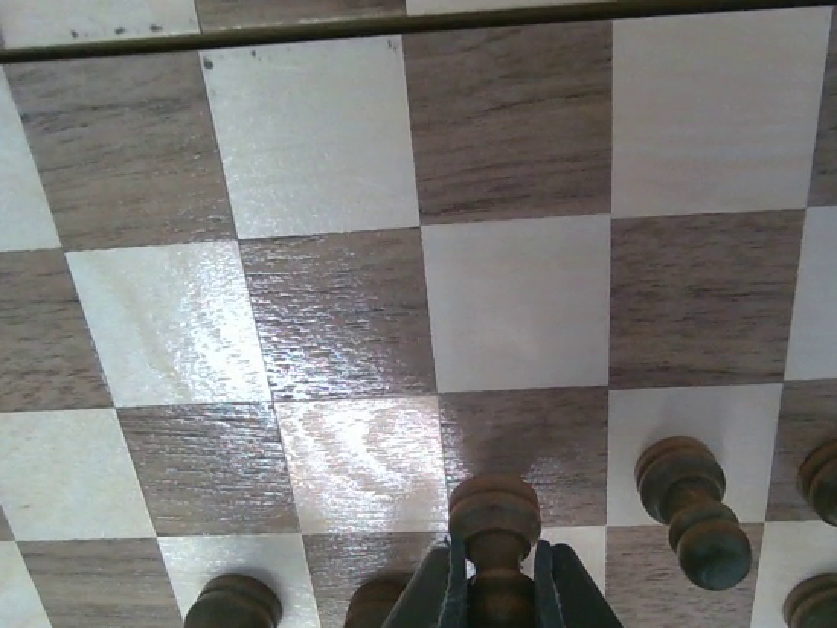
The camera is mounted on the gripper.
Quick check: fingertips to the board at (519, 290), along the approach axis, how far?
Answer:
Approximately 0.9 inches
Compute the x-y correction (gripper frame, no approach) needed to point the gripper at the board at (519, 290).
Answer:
Right 0.1 inches, then up 1.6 inches
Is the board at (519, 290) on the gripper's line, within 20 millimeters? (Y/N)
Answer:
N
